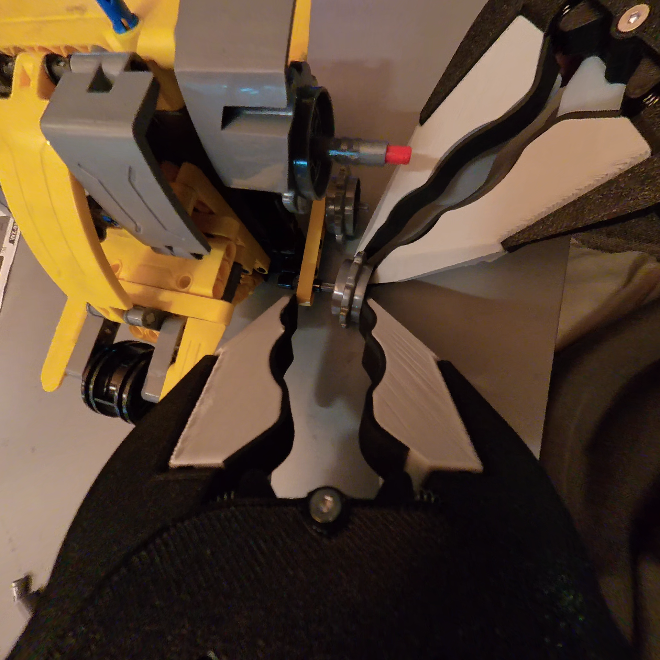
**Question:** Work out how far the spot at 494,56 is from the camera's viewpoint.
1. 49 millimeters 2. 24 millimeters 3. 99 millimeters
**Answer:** 3.

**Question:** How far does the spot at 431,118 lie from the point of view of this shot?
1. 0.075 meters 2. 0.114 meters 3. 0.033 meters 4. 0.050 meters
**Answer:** 2.

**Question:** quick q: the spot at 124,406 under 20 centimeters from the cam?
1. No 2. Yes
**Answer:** 2.

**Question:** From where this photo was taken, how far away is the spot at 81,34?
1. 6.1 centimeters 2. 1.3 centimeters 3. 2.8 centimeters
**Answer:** 1.

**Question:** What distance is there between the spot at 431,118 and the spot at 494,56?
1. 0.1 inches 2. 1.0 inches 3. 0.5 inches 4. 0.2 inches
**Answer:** 2.

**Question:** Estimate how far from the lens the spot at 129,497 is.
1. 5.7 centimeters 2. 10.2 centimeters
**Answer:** 1.

